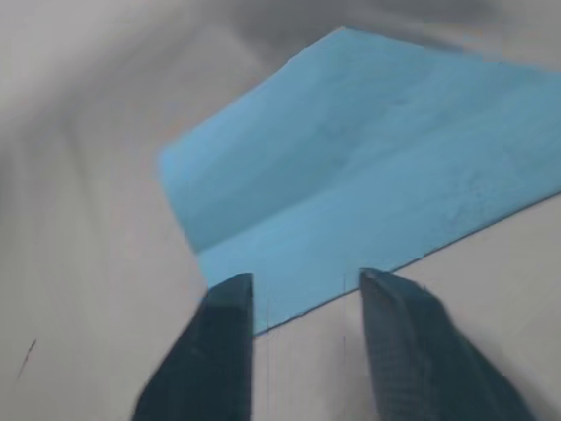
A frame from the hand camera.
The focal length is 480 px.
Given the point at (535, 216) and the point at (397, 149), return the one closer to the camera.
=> the point at (535, 216)
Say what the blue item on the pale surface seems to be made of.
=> It seems to be made of thin paper or a paper-like sheet.
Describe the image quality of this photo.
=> Soft and somewhat blurry
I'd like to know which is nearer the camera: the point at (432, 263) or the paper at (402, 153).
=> the point at (432, 263)
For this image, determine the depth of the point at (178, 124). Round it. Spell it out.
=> nine inches
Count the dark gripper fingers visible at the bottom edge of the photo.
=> Two
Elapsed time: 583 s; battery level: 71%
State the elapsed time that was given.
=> 583 s
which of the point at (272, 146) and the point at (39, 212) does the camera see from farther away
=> the point at (39, 212)
